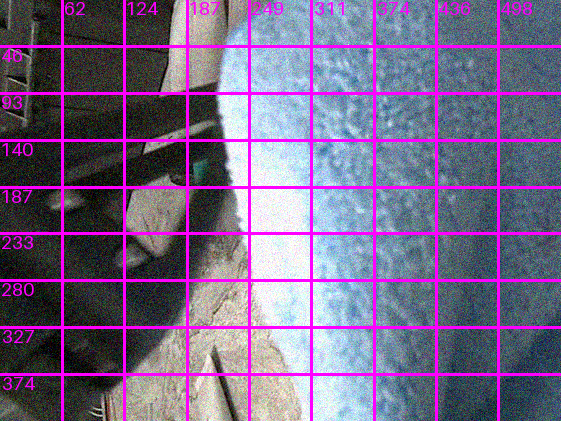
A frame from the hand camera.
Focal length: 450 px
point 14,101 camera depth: 17 inches
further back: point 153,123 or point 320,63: Point 153,123
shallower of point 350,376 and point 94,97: Point 350,376
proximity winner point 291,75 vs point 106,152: Point 291,75
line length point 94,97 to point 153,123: 12 inches
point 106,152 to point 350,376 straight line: 5 inches
